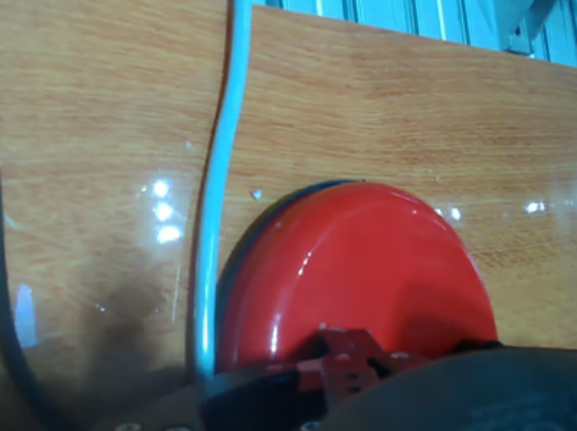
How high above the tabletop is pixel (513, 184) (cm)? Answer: 0.0 cm
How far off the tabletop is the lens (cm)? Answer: 18.2 cm
